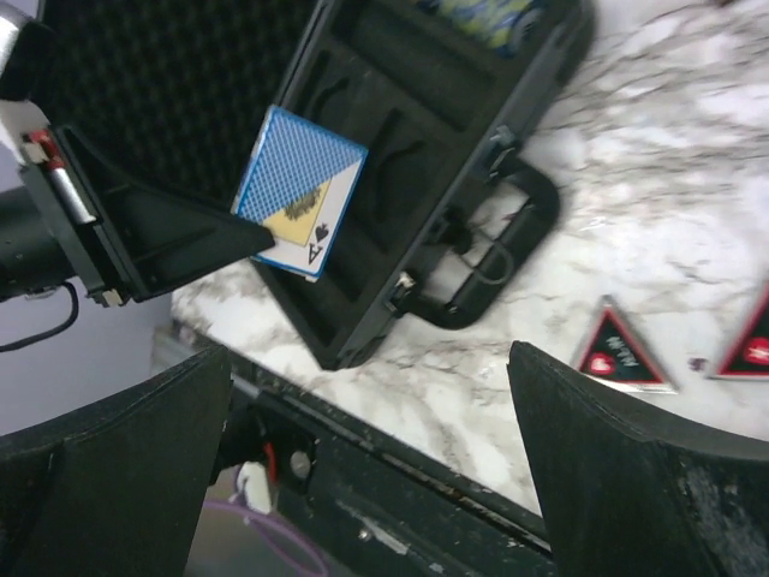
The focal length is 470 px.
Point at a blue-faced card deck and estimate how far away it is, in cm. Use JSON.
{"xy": [303, 171], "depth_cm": 29.0}
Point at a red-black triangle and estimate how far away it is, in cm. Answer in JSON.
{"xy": [615, 355], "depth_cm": 30.1}
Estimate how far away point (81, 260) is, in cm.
24.4
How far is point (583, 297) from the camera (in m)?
0.319
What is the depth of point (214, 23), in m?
0.429
